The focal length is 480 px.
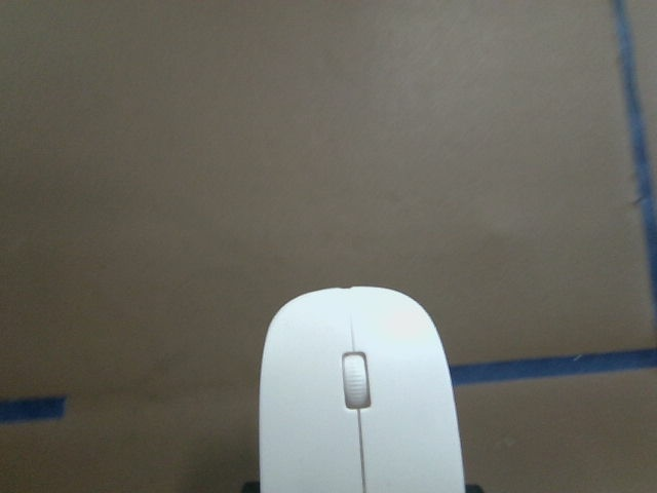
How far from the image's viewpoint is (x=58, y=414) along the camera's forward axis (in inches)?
8.73

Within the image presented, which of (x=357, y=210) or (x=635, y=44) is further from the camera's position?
(x=635, y=44)

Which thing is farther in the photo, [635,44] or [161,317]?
[635,44]

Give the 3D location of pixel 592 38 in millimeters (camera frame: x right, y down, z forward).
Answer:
(157, -125, 283)

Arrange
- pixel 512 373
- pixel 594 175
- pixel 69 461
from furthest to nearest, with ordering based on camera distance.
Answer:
pixel 594 175 > pixel 512 373 > pixel 69 461

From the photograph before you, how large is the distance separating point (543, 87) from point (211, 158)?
0.192 metres

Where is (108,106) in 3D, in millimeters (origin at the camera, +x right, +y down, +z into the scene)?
(-116, -75, 250)

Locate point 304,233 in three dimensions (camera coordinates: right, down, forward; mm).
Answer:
(-13, -8, 247)

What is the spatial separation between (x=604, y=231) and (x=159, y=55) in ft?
0.854

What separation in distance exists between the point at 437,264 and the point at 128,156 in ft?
0.557

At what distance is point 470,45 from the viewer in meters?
0.275

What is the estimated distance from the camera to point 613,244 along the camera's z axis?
0.261 meters

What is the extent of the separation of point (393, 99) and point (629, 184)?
142 millimetres

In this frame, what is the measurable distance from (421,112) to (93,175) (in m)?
0.177

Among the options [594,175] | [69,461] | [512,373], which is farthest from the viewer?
[594,175]

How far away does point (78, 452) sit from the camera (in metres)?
0.220

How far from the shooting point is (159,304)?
0.770 feet

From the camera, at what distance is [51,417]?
0.726 feet

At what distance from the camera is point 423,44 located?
0.272 metres

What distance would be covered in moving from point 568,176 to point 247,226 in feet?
0.585

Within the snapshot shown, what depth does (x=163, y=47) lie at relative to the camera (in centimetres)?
25.8

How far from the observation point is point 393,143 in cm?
26.0

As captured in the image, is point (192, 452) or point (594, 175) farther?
point (594, 175)
